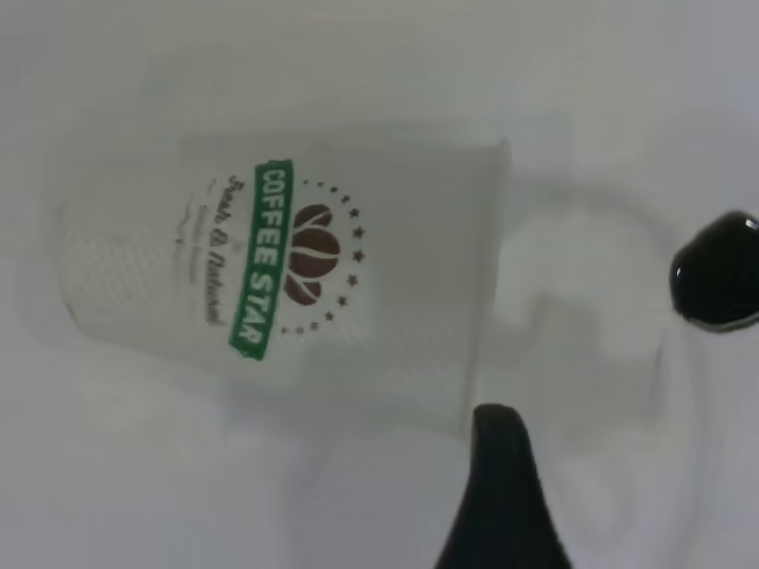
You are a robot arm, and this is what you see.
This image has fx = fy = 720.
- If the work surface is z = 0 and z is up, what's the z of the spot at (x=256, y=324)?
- It's 7 centimetres up.
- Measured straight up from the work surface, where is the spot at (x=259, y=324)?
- Its height is 8 centimetres.
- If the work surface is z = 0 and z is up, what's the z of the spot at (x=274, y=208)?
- It's 7 centimetres up.
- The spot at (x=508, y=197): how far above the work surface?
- Its height is 0 centimetres.
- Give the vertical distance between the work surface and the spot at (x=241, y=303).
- Its height is 7 centimetres.
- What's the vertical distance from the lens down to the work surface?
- The camera is at 27 centimetres.
